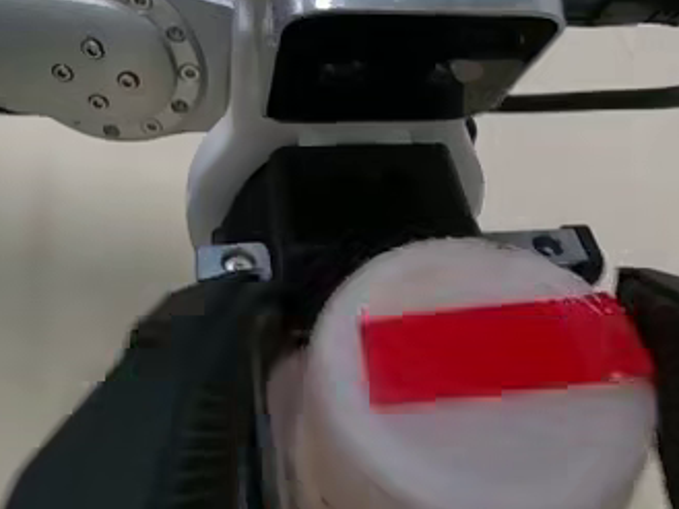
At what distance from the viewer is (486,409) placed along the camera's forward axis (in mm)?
88

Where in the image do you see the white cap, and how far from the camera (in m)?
(477,413), 0.087 m

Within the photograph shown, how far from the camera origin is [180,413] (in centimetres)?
7.0

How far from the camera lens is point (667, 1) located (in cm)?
13.8

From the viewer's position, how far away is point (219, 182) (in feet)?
0.52

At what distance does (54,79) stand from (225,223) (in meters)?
0.09

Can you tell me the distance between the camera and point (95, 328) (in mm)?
291

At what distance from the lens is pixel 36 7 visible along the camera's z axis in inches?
7.97

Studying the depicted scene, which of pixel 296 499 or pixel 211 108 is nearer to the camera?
pixel 296 499

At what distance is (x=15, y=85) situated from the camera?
219mm

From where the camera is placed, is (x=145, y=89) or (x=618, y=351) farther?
(x=145, y=89)

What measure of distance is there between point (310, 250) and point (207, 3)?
0.331ft

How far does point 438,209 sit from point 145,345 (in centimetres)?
7.1

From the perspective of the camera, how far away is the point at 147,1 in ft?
0.66

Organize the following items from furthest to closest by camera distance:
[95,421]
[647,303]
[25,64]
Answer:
[25,64], [647,303], [95,421]

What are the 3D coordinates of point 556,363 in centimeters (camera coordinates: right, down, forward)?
(2.4, 1.2, 9.0)

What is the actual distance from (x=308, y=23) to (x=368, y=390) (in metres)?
0.05

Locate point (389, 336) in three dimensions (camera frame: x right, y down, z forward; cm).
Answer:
(0.5, 0.9, 9.2)
